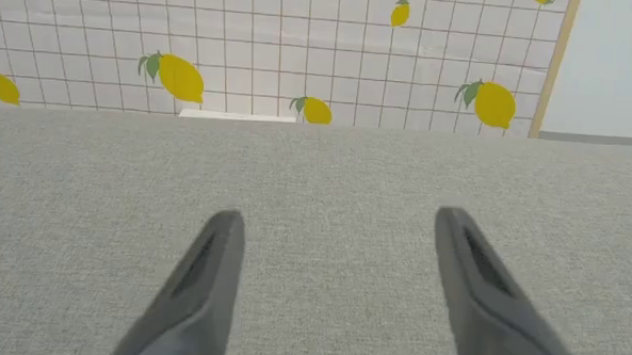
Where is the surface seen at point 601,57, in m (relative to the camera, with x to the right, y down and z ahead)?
(0.618, -0.262, 1.132)

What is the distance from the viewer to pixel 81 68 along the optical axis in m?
0.984

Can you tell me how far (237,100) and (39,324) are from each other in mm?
779

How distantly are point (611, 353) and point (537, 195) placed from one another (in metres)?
0.152

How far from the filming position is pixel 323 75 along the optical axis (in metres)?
0.982

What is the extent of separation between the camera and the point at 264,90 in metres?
1.000

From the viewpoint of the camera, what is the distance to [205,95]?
3.302 ft

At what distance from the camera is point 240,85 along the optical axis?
0.996 metres

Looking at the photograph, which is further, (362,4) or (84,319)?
(362,4)

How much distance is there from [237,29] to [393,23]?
0.278 metres

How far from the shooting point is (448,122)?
1.021 meters

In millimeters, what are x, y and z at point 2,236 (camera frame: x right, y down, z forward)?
(-195, 36, 324)

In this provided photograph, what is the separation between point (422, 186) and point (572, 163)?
0.153 metres

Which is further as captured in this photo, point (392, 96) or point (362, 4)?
point (392, 96)

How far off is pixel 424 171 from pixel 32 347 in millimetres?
293

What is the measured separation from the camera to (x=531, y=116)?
1.016 m

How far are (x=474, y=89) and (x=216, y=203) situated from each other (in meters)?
0.748

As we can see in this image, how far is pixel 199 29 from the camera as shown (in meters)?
0.941

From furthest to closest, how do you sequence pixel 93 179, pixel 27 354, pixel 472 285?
1. pixel 93 179
2. pixel 27 354
3. pixel 472 285

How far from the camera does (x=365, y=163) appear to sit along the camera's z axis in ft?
1.390

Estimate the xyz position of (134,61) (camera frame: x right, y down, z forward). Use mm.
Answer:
(-335, -215, 975)

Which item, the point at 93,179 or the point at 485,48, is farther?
the point at 485,48

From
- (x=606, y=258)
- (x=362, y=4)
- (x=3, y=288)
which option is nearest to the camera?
(x=3, y=288)
